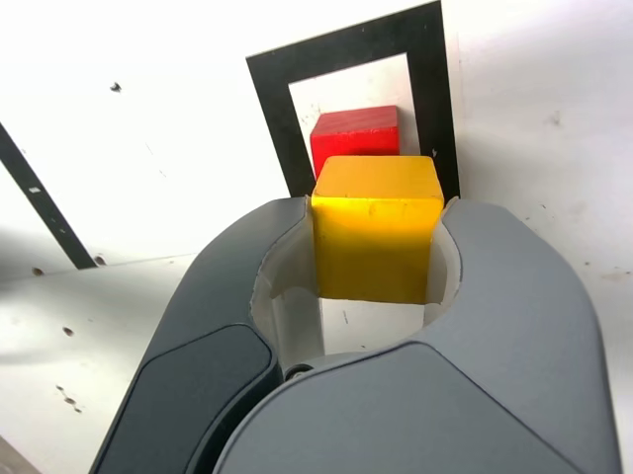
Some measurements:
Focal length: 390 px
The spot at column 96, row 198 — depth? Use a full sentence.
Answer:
The range from the camera to the spot at column 96, row 198 is 26 cm.
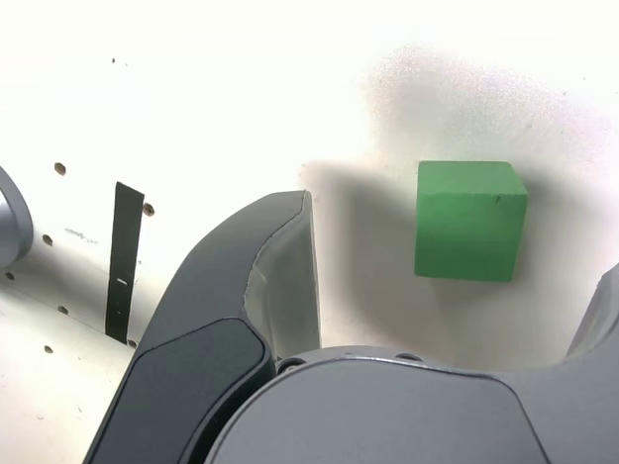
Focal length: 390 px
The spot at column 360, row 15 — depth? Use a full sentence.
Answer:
The range from the camera to the spot at column 360, row 15 is 16 cm.
